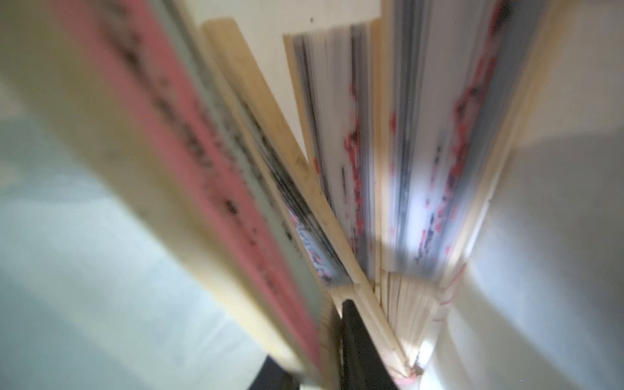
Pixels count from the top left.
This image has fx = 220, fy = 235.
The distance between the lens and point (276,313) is 66mm.
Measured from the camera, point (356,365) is 63mm away.
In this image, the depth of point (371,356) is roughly 66mm.
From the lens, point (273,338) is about 63mm away.
